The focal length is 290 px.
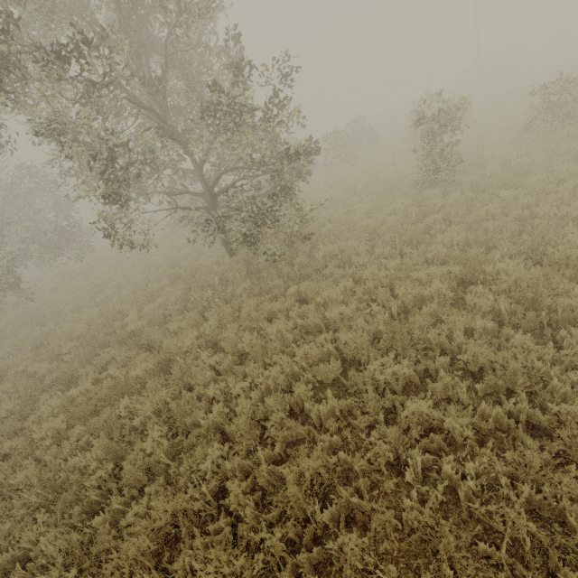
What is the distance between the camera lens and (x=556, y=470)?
284 centimetres

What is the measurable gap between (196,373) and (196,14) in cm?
895

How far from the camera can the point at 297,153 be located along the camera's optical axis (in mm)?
8281

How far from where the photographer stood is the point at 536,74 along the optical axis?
93.4ft

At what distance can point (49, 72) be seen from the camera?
535 centimetres

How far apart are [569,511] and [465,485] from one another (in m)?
0.83

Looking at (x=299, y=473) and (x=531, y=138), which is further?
(x=531, y=138)

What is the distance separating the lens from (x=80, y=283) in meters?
17.2

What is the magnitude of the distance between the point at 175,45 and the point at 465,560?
48.1 feet

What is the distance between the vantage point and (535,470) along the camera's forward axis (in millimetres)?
2922

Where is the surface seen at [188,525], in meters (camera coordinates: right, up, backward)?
(-1.31, -3.07, -3.75)

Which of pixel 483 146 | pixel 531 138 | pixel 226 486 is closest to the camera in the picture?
pixel 226 486

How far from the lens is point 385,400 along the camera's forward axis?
438 centimetres

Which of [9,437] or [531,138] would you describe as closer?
[9,437]

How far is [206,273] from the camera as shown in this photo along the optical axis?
10.3 meters

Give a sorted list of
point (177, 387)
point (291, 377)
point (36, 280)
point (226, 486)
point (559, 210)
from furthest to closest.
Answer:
point (36, 280) > point (559, 210) > point (177, 387) > point (291, 377) > point (226, 486)

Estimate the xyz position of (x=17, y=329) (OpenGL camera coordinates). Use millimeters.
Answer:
(-12340, -1827, -13141)

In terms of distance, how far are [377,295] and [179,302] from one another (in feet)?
21.1

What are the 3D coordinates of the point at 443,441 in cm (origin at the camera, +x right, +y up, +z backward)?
(202, -199, -378)

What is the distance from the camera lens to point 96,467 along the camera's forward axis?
16.1 ft

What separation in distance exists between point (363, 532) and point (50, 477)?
17.6 ft
